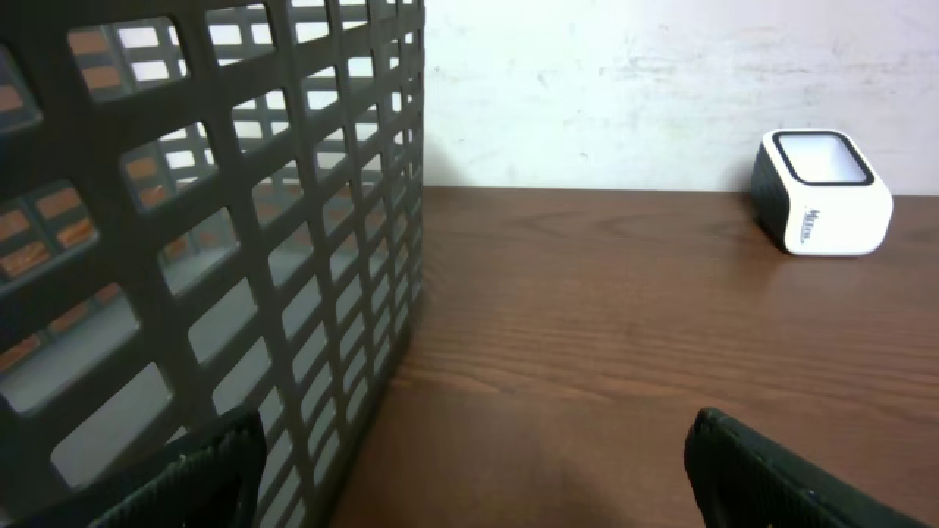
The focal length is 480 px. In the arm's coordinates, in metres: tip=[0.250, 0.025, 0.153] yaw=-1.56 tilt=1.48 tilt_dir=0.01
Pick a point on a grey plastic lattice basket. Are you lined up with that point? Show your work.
Grey plastic lattice basket: pixel (213, 118)
Where the gripper would land if it went straight down: below the image
Gap right in the image: about -0.059 m
Gap up in the image: about 0.052 m
Image right, in the arm's axes = (cos(yaw), sin(yaw)) = (cos(-1.56), sin(-1.56)) = (0.011, -1.000)
Image up, in the arm's axes = (-sin(yaw), cos(yaw)) = (1.000, 0.011)
Move = gap right * image right + gap up * image up = -0.059 * (0.011, -1.000) + 0.052 * (1.000, 0.011) = (0.051, 0.060) m
Target = tip + move = (0.250, 0.025) + (0.051, 0.060) = (0.301, 0.085) m
Distance to move = sqrt(0.051^2 + 0.060^2) = 0.079 m
Lined up (within 0.02 m)? 0.079 >= 0.02, so no
